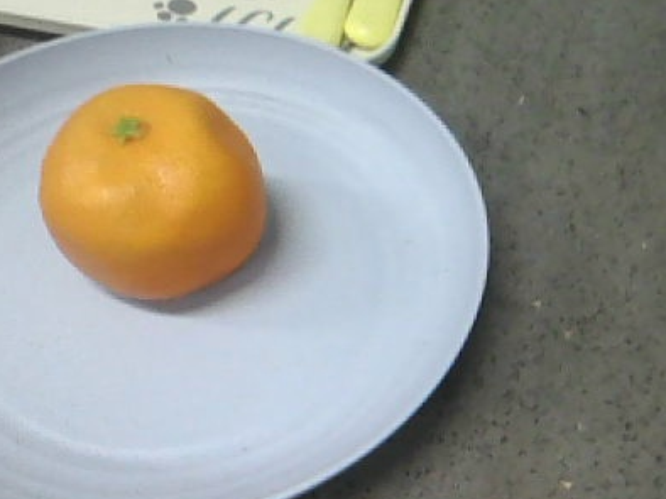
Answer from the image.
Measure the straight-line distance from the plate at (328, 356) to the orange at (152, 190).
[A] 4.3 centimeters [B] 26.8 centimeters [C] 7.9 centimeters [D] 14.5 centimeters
C
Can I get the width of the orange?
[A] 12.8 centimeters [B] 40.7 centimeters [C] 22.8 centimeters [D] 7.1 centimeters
D
